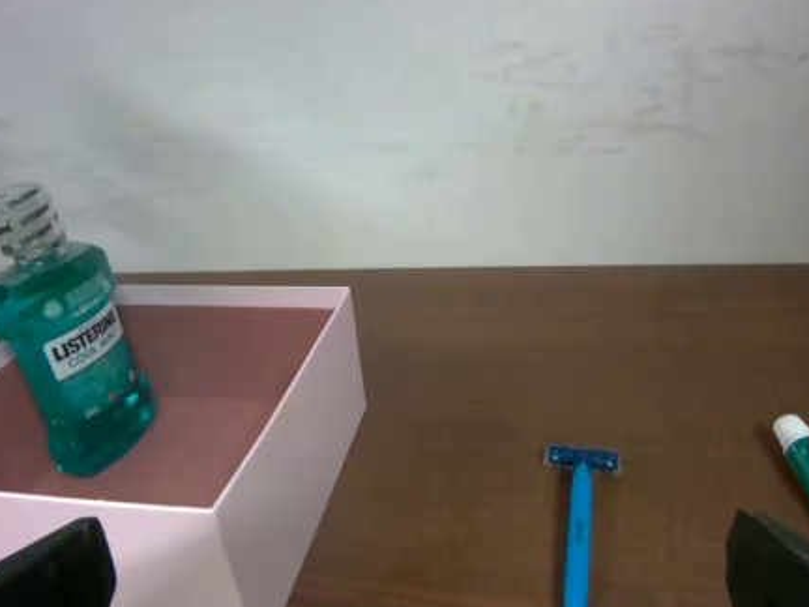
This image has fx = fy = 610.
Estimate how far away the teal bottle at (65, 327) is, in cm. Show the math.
True span: about 17.5 cm
Opposite edges: (0, 190), (125, 453)
Span in the image = sqrt((125 - 0)^2 + (453 - 190)^2) = 291 px
Distance from the camera = focal length * true span / span in the image = 610 * 17.5 / 291 = 36.7 cm
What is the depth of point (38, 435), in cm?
38.1
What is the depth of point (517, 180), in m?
0.577
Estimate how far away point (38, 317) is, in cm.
33.4
